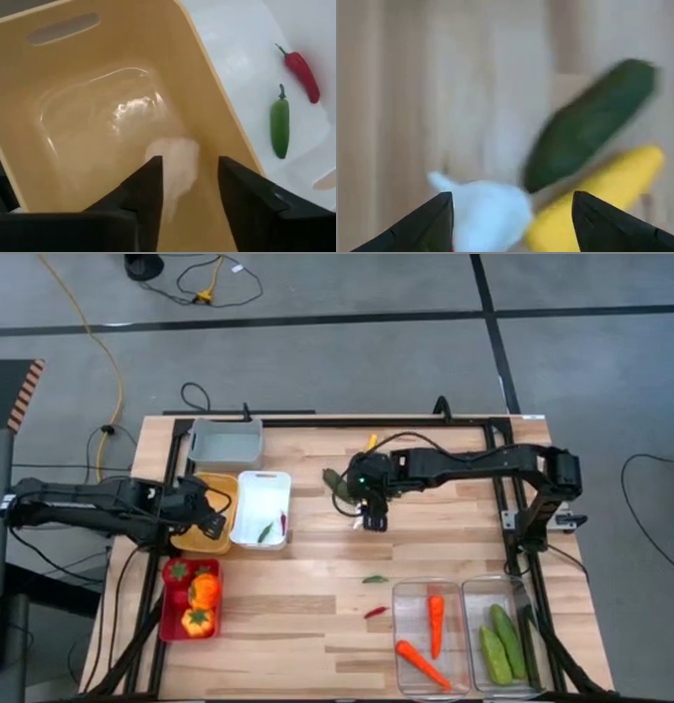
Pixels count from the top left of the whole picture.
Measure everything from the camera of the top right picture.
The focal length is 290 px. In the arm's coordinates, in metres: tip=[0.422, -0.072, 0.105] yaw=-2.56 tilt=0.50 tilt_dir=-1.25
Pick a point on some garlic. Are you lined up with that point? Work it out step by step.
Garlic: pixel (487, 220)
Going straight down, the gripper lands at: (491, 201)
Offset right in the image ≈ -0.002 m
Offset up in the image ≈ -0.011 m
Image right, in the arm's axes = (cos(yaw), sin(yaw)) = (cos(-2.56), sin(-2.56)) = (-0.836, -0.549)
Image up, in the arm's axes = (-sin(yaw), cos(yaw)) = (0.549, -0.836)
Move = offset right × image right + offset up × image up = -0.002 × (-0.836, -0.549) + (-0.011) × (0.549, -0.836) = (-0.004, 0.010) m
Target = tip + move = (0.422, -0.072) + (-0.004, 0.010) = (0.418, -0.062) m
Distance to move = √((-0.004)² + 0.010²) = 0.011 m
Lined up (within 0.02 m)? 0.011 < 0.02, so yes
